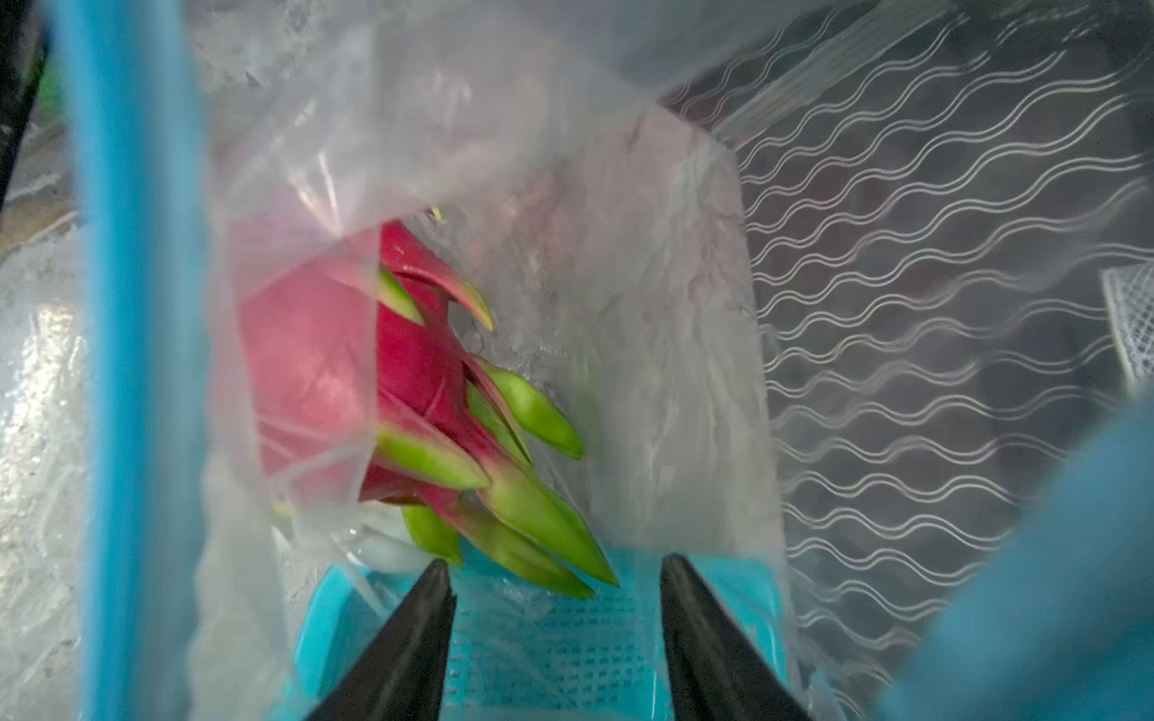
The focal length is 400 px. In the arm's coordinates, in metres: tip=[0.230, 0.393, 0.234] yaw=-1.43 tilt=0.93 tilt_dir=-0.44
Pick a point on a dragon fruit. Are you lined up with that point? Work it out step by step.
Dragon fruit: at (451, 467)
Where the gripper would land, going straight down: (363, 510)
Gap right in the image: about -0.009 m (measured in the arm's xy plane; from this camera angle, the point appears right of the landing spot)
Gap up in the image: about 0.025 m
Image right, in the arm's axes = (cos(yaw), sin(yaw)) = (cos(-1.43), sin(-1.43)) = (0.140, -0.990)
Image up, in the arm's axes = (-sin(yaw), cos(yaw)) = (0.990, 0.140)
Move = gap right * image right + gap up * image up = -0.009 * (0.140, -0.990) + 0.025 * (0.990, 0.140) = (0.023, 0.012) m
Goal = tip + move = (0.230, 0.393) + (0.023, 0.012) = (0.253, 0.405) m
Length of the move = sqrt(0.023^2 + 0.012^2) = 0.026 m
Lined up (within 0.02 m)? 0.026 >= 0.02, so no
